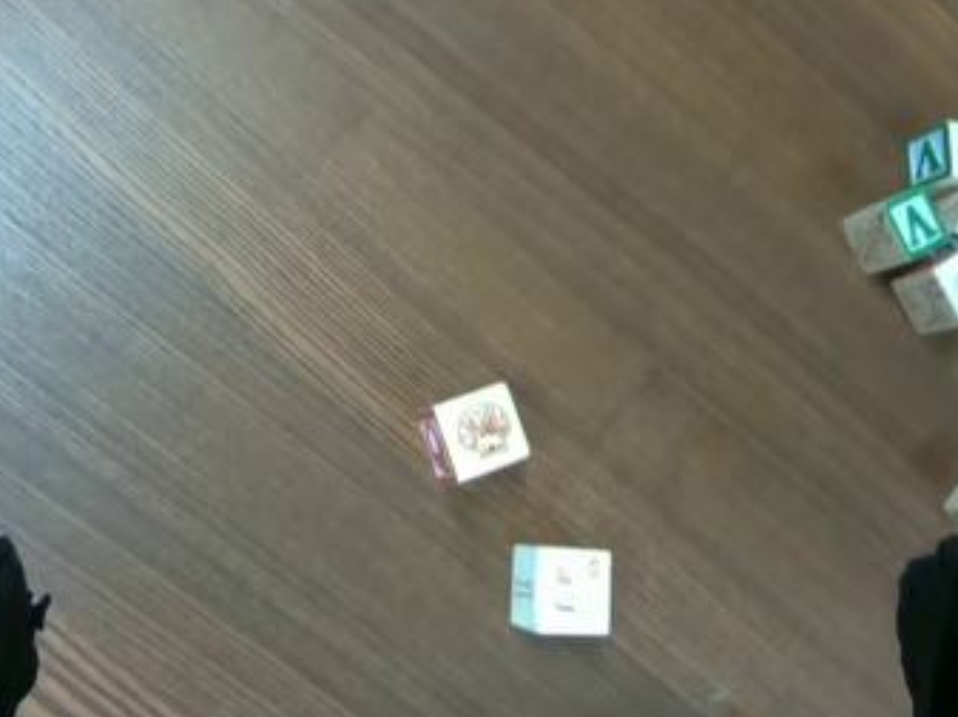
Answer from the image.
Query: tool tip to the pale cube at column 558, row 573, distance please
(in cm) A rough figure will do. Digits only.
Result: 26
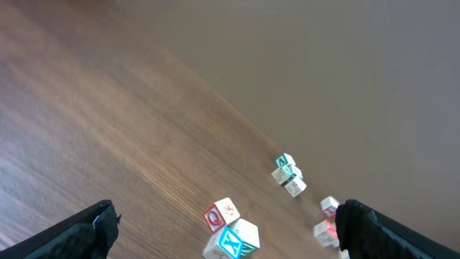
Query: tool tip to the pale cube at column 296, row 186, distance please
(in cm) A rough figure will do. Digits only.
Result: 42
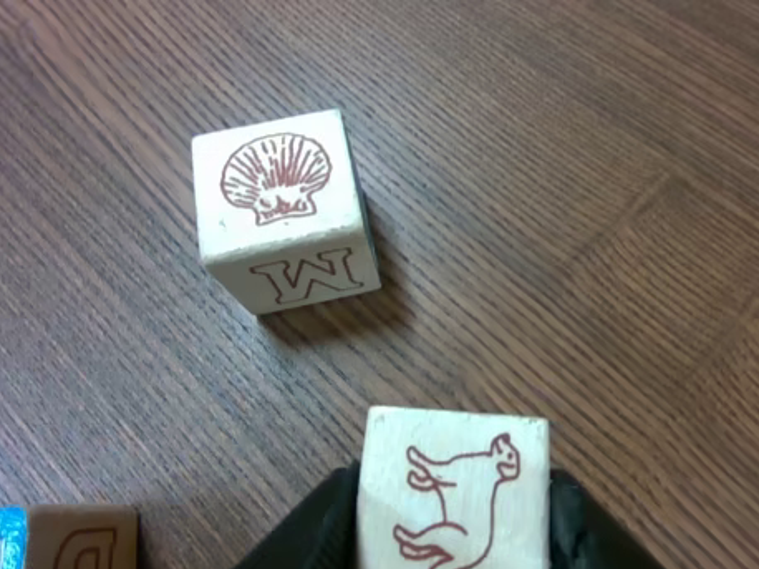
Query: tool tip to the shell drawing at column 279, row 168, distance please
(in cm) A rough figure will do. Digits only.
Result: 7
